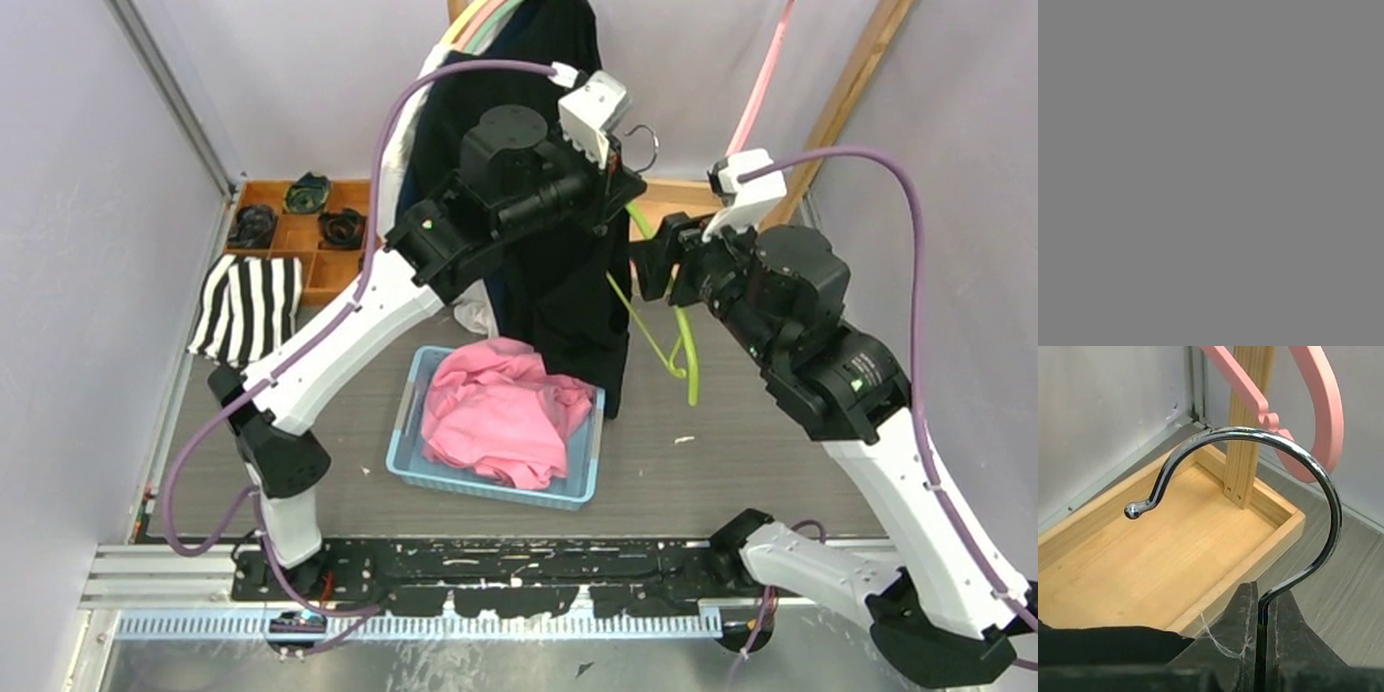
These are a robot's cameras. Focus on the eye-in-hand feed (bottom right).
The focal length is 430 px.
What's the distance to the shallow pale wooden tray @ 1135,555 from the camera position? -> 64.7 centimetres
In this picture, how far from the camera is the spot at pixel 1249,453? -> 59.0 centimetres
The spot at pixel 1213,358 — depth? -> 31.5 centimetres
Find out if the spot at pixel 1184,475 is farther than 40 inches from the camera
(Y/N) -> N
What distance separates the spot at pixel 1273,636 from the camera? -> 9.4 centimetres
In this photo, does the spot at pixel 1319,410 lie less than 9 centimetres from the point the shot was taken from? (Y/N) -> N
